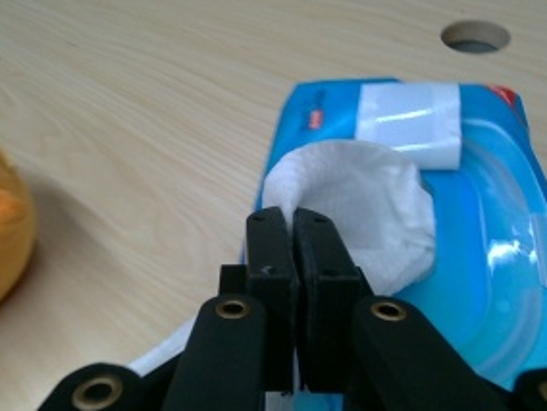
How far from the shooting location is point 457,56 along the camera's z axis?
0.325 metres

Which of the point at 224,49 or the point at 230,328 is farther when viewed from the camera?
the point at 224,49

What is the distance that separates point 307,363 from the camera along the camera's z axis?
7.8cm

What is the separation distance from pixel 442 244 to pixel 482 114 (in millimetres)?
63

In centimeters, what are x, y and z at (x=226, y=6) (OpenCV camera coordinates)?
(-4.8, -19.9, 41.8)

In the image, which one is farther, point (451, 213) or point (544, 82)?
point (544, 82)

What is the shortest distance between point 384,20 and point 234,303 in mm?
360

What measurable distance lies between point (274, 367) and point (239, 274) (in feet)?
0.067

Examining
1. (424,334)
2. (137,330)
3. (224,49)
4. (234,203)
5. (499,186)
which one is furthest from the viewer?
(224,49)

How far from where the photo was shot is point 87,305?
222mm

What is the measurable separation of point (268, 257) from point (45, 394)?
177 mm

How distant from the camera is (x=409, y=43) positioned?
34.2 cm

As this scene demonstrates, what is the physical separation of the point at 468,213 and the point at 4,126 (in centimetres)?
35.2

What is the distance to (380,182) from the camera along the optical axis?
0.464 ft

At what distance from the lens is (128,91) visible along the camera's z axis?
344 mm

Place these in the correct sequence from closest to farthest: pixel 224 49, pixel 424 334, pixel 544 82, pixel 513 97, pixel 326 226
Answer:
pixel 424 334
pixel 326 226
pixel 513 97
pixel 544 82
pixel 224 49

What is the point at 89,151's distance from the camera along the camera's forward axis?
0.991ft

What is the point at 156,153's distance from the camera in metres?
0.292

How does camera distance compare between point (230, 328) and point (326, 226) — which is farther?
point (326, 226)

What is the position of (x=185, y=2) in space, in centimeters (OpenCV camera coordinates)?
(-9.2, -21.1, 43.2)

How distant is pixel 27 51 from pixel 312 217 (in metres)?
0.435

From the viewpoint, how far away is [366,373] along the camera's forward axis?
0.218 ft

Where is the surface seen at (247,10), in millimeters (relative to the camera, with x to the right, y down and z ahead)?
(-26, -189, 406)
